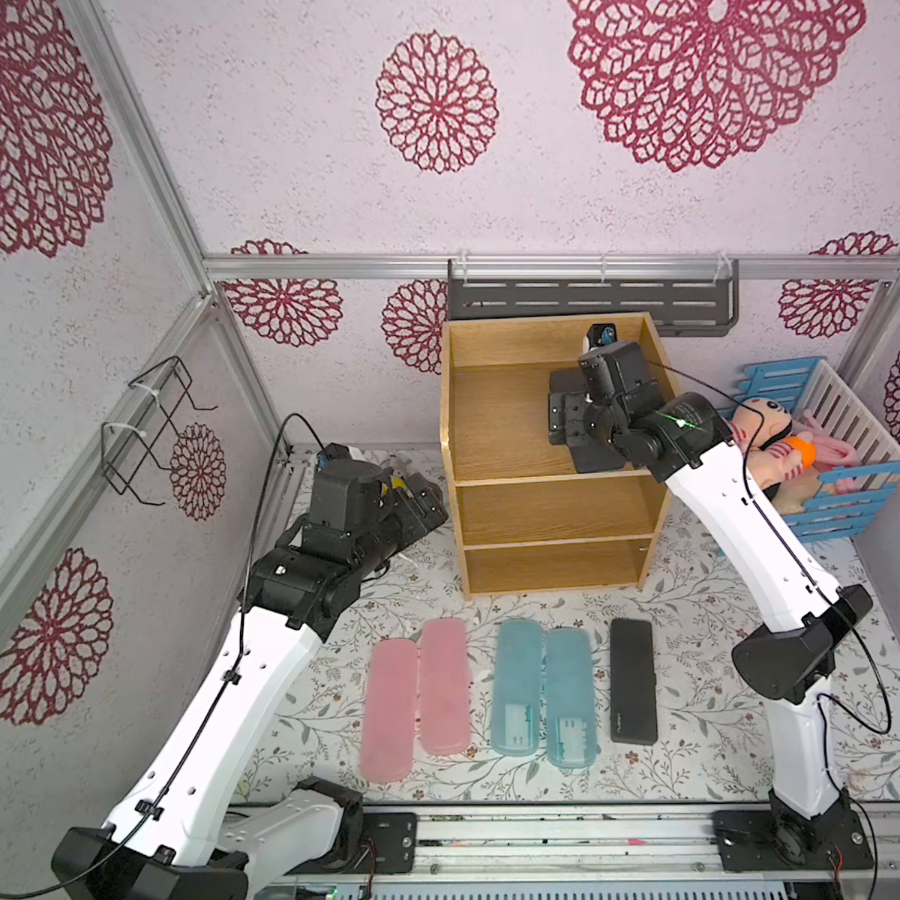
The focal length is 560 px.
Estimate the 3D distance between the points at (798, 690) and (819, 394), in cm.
76.9
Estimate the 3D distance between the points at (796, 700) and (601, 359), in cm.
39.2
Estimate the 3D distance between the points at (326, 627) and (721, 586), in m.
0.75
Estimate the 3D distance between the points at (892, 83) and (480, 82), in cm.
57.0
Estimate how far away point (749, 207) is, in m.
0.90
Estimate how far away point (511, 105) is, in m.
0.79
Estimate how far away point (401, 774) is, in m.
0.81
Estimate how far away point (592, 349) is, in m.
0.58
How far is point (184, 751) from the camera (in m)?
0.41
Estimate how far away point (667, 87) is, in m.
0.77
